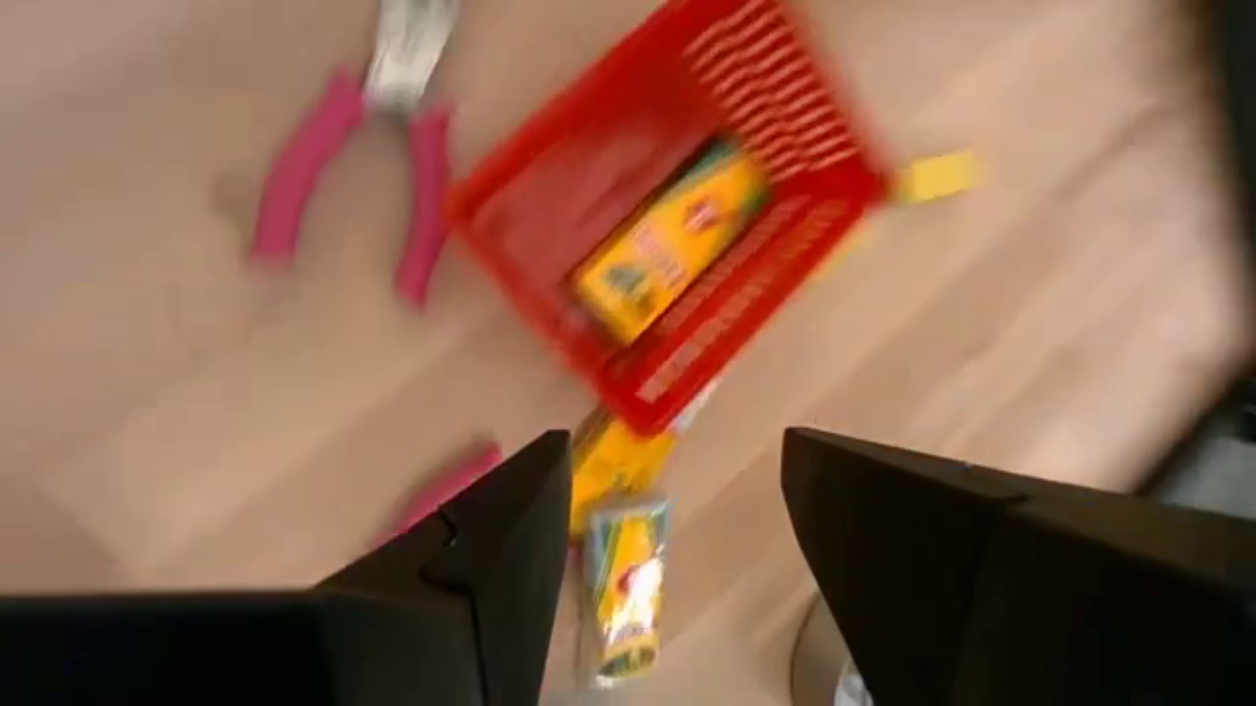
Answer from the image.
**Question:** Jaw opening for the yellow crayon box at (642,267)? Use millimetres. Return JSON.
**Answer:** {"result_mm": 37}

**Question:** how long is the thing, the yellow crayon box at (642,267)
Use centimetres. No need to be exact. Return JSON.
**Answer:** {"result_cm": 10}

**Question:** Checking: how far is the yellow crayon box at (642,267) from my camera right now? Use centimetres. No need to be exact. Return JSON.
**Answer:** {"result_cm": 26}

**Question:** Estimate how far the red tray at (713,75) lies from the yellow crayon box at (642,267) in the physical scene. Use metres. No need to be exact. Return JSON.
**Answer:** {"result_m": 0.09}

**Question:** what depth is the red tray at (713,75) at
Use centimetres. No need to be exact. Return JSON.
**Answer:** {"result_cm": 26}

